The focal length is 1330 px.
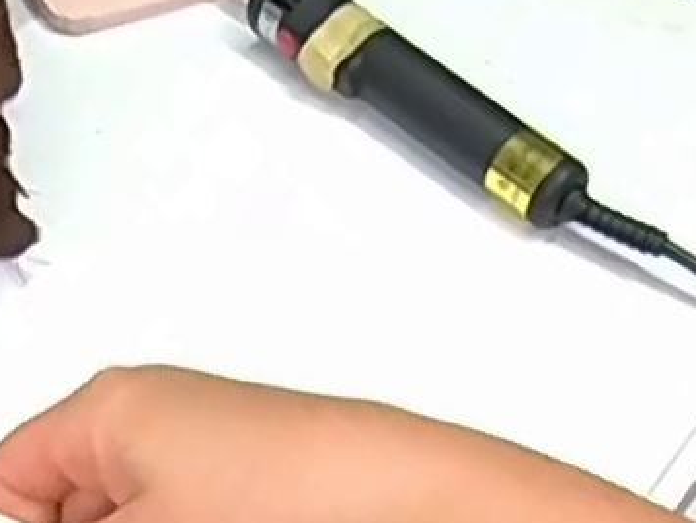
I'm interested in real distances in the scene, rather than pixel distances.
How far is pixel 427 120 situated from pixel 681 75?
122mm

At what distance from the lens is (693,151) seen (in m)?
0.545

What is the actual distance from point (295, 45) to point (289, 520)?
0.263 m

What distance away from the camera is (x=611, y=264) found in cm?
49.4

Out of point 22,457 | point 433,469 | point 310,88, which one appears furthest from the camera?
point 310,88

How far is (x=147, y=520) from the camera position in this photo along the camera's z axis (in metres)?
0.333

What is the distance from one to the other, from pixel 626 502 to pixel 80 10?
1.106 ft

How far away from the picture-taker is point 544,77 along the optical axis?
1.882 feet

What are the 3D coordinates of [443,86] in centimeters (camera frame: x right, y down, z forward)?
(3.8, -6.9, 52.2)

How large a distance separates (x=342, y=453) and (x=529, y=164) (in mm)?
199

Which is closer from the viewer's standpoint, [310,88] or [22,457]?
[22,457]

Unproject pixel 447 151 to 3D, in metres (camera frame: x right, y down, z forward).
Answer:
(0.039, -0.043, 0.515)

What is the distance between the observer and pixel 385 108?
52.7 centimetres

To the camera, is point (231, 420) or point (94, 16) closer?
point (231, 420)

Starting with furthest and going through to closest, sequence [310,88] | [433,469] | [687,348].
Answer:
[310,88] → [687,348] → [433,469]

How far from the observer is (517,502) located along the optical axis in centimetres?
32.2

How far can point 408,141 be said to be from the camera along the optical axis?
0.525 meters

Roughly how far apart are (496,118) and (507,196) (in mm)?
33

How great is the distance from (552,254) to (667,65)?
0.401 ft

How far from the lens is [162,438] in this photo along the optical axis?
1.101ft

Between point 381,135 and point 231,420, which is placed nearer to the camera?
point 231,420

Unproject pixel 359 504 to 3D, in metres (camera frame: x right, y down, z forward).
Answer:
(0.003, 0.058, 0.323)

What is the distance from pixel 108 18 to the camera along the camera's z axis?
56.2 centimetres
